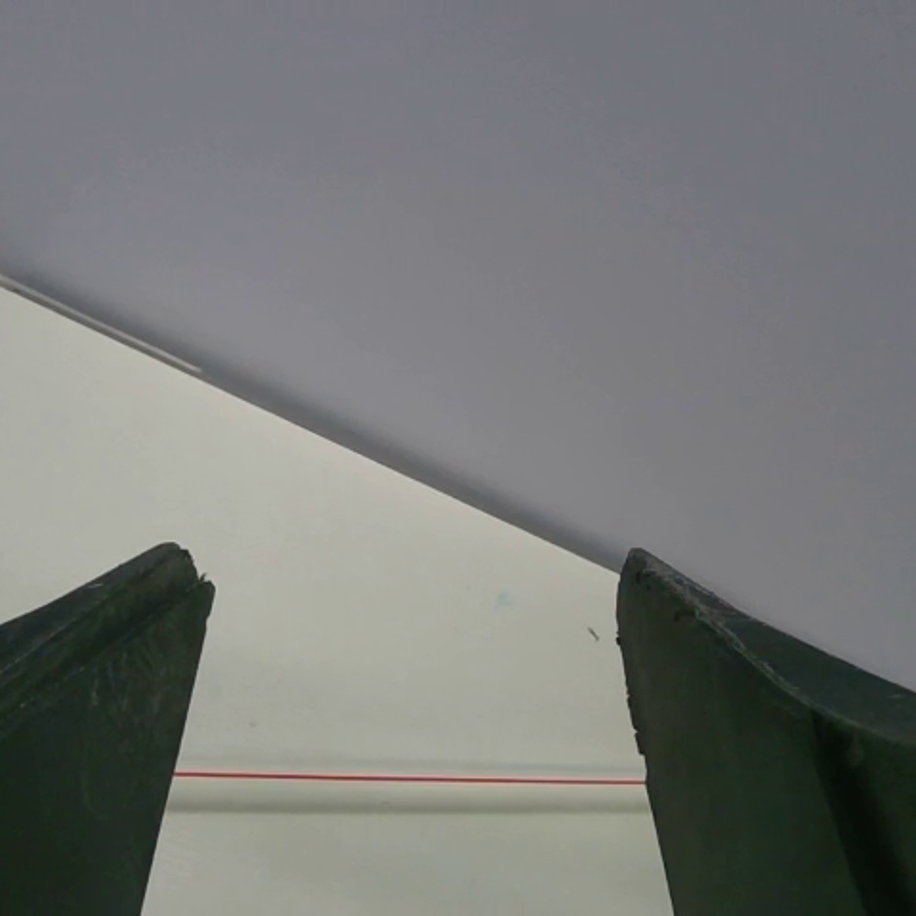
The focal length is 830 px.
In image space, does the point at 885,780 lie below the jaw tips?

yes

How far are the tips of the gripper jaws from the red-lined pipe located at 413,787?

approx. 414 millimetres

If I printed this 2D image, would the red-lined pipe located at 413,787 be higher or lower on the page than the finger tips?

lower

